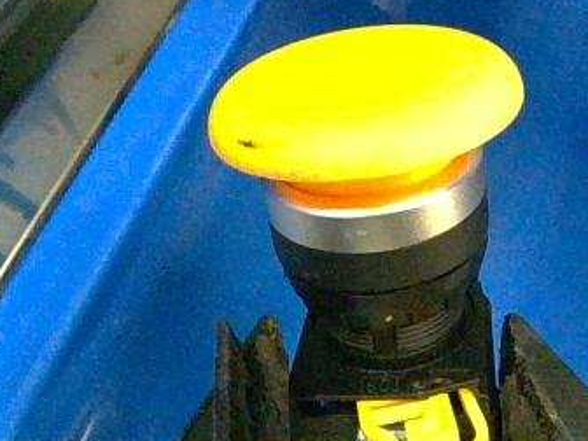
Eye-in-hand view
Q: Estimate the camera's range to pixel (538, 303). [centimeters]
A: Maybe 37.1 centimeters.
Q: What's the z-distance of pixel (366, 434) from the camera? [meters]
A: It's about 0.088 meters away.
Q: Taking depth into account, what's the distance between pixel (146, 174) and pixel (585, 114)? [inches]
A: Estimated: 14.2 inches.
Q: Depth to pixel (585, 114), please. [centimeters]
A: It's roughly 43.9 centimeters from the lens.
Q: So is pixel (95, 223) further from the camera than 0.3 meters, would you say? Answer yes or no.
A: No
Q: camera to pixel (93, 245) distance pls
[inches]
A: I'd estimate 6.0 inches.
